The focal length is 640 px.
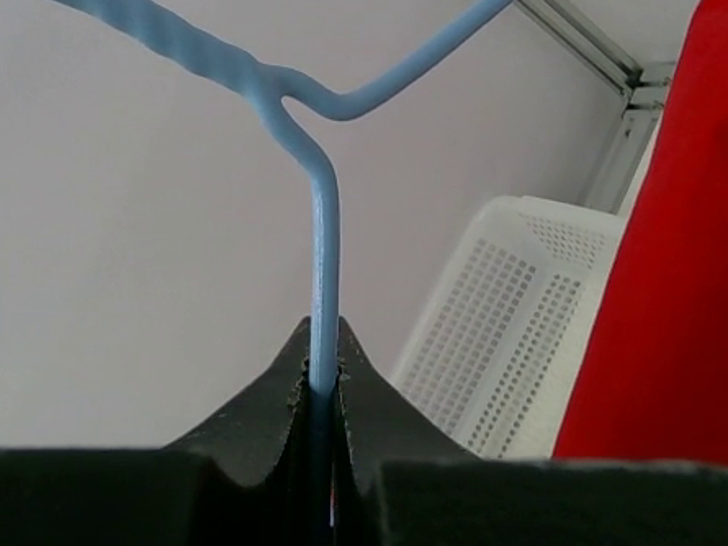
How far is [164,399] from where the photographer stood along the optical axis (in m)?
0.61

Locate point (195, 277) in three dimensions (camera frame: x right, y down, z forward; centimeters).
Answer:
(-15.8, 0.3, 59.6)

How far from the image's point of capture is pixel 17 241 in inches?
20.31

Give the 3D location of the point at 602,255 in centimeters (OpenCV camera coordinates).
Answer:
(22.7, -1.7, 61.9)

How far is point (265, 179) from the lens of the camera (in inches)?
23.89

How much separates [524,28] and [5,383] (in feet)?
2.07

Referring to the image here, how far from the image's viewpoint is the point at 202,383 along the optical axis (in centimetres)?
62.3

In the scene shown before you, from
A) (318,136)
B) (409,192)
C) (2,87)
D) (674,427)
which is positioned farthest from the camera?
(409,192)

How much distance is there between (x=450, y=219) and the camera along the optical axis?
71.8 centimetres

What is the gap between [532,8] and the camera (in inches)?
27.26

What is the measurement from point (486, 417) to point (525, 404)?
0.05 metres

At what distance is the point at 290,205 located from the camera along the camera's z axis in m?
0.62

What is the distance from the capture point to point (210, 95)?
0.56 m

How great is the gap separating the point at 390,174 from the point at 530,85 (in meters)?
0.20

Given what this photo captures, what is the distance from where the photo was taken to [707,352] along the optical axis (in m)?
0.12

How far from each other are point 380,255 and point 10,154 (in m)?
0.36

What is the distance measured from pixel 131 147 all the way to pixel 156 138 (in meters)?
0.02

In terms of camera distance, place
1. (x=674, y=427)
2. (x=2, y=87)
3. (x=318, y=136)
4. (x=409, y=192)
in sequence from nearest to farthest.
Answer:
(x=674, y=427) → (x=2, y=87) → (x=318, y=136) → (x=409, y=192)

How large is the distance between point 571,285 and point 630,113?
22.5 centimetres

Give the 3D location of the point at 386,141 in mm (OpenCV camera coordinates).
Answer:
(23, -136, 659)

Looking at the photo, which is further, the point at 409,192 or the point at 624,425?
the point at 409,192

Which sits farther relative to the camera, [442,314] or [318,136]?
[442,314]

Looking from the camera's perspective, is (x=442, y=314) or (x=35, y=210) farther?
(x=442, y=314)
